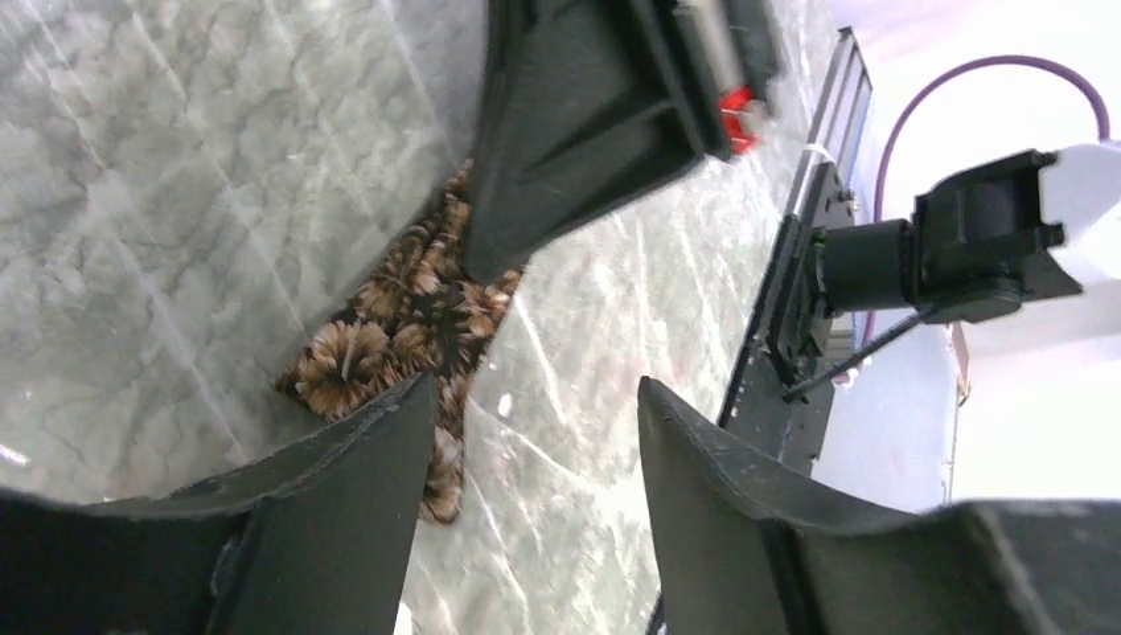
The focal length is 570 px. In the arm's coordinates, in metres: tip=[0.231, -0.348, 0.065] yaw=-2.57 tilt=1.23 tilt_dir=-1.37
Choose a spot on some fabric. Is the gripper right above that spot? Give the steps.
Fabric: at (418, 320)
Where the gripper would land: (454, 392)
Error right in the picture ≈ -0.012 m
Error up in the picture ≈ 0.021 m
Picture right, in the arm's axes = (cos(yaw), sin(yaw)) = (cos(-2.57), sin(-2.57)) = (-0.841, -0.541)
Picture up, in the arm's axes = (-sin(yaw), cos(yaw)) = (0.541, -0.841)
Move = error right × picture right + error up × picture up = -0.012 × (-0.841, -0.541) + 0.021 × (0.541, -0.841) = (0.021, -0.011) m
Target = tip + move = (0.231, -0.348) + (0.021, -0.011) = (0.252, -0.359) m
Length of the move = √(0.021² + (-0.011)²) = 0.024 m
Lined up (within 0.02 m)? 0.024 ≥ 0.02, so no
